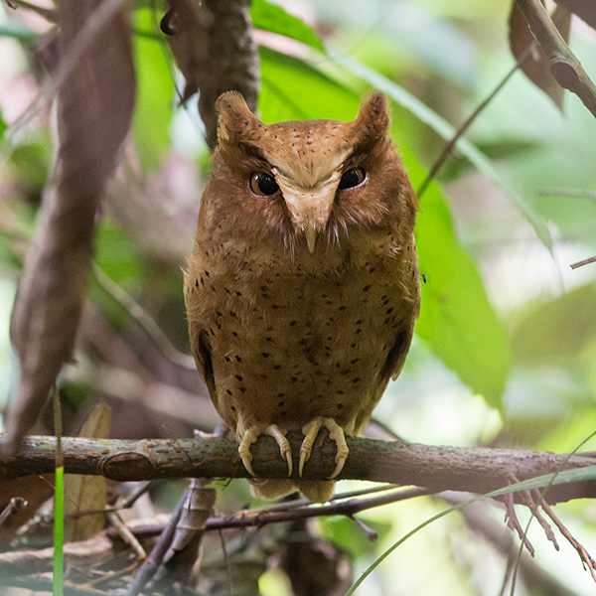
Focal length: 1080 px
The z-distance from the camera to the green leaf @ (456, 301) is 47 centimeters.
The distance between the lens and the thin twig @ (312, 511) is 44 centimeters.
